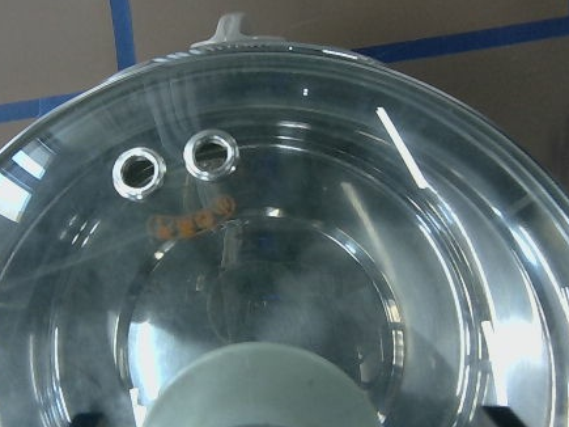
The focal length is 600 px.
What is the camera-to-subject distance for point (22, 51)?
31.1 centimetres

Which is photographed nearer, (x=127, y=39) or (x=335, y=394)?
(x=335, y=394)

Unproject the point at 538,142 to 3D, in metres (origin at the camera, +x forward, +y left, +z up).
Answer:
(0.324, -0.132, 0.037)

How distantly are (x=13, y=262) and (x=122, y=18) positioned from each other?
0.523 feet

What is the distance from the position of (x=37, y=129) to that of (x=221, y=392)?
3.95 inches

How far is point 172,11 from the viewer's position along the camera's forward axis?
0.312m

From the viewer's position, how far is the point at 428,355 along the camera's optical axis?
0.264m

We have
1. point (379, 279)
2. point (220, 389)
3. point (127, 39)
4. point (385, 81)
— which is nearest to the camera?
point (220, 389)

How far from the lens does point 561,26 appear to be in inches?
12.63

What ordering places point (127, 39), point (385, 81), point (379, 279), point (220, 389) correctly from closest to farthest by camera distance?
1. point (220, 389)
2. point (385, 81)
3. point (379, 279)
4. point (127, 39)

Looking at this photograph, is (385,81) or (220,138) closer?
(385,81)

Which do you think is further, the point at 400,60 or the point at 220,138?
the point at 400,60

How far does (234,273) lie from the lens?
271 mm

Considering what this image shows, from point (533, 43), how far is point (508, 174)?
161mm

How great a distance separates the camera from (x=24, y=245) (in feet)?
0.680

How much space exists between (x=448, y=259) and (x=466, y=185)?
0.158 ft

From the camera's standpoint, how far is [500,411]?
0.143m

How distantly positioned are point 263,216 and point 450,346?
0.094 meters

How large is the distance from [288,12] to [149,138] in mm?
143

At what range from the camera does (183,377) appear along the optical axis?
0.160m

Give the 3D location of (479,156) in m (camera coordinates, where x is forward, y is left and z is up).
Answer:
(0.193, -0.061, 0.018)

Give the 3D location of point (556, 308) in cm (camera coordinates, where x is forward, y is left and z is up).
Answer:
(20.3, -8.8, -3.1)

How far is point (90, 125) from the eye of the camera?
0.193m
